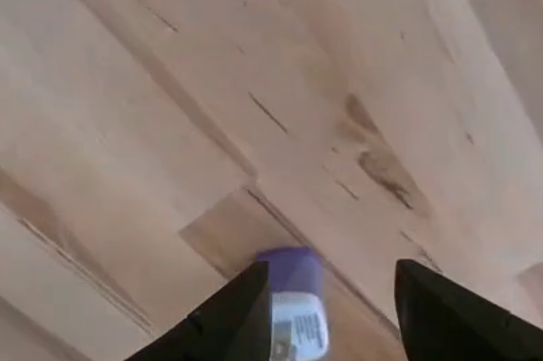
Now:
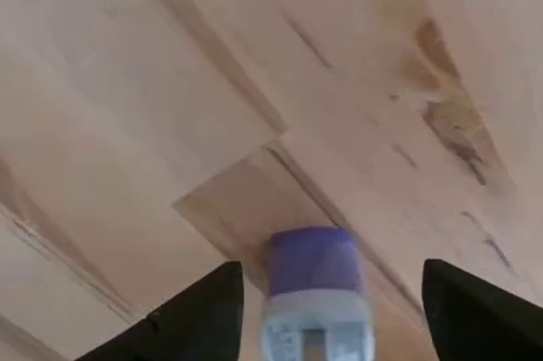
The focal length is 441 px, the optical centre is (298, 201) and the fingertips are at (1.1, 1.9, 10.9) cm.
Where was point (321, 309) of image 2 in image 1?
[291, 307]
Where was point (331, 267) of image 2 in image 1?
[298, 276]
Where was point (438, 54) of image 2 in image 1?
[363, 119]
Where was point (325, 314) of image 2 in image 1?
[293, 311]
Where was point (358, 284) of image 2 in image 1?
[319, 288]
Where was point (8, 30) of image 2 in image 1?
[58, 114]
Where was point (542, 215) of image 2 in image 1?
[459, 231]
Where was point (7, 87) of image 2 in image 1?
[56, 152]
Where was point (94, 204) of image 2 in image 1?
[117, 235]
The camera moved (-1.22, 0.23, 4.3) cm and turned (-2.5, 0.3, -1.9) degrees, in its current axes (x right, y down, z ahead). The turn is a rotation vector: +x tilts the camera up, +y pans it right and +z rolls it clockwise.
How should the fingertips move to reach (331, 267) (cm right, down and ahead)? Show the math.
Same point in image 1: (298, 276)
Lens distortion: small
Without the rotation = (298, 276) rotated by (2.5, -0.3, 1.9) degrees = (294, 256)
Shift in x = 294 - 331 = -37 px
Pixels from centre = 294 - 298 = -4 px
Depth = (focal length * move right - pixels from centre * move ahead) / shift = (441 * (-1.22) - (-4) * 4.3) / (-37) = (-538.02 - (-17.2)) / (-37) = -520.82 / (-37) = 14.1 cm
Right of the camera = (x - centre x) * depth / focal length = (331 - 298) * 14.1 / 441 = 1.1 cm
Down from the camera = (y - centre y) * depth / focal length = (267 - 201) * 14.1 / 441 = 2.1 cm
From the fingertips = (right, down, depth) - fingertips = (1.1, 2.1, 14.1) - (1.1, 1.9, 10.9) = (0.0, 0.2, 3.2) cm
If I closed now, would that point be between the fingertips? no
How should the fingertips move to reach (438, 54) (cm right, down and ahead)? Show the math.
Same point in image 1: (363, 119)
Lens distortion: small
Without the rotation = (363, 119) rotated by (2.5, -0.3, 1.9) degrees = (364, 101)
Shift in x = 364 - 438 = -74 px
Pixels from centre = 364 - 298 = 66 px
Depth = (focal length * move right - pixels from centre * move ahead) / shift = (441 * (-1.22) - 66 * 4.3) / (-74) = (-538.02 - 283.8) / (-74) = -821.82 / (-74) = 11.1 cm
Right of the camera = (x - centre x) * depth / focal length = (438 - 298) * 11.1 / 441 = 3.5 cm
Down from the camera = (y - centre y) * depth / focal length = (54 - 201) * 11.1 / 441 = -3.7 cm
From the fingertips = (right, down, depth) - fingertips = (3.5, -3.7, 11.1) - (1.1, 1.9, 10.9) = (2.4, -5.6, 0.2) cm
If I closed now, would that point be between the fingertips? no
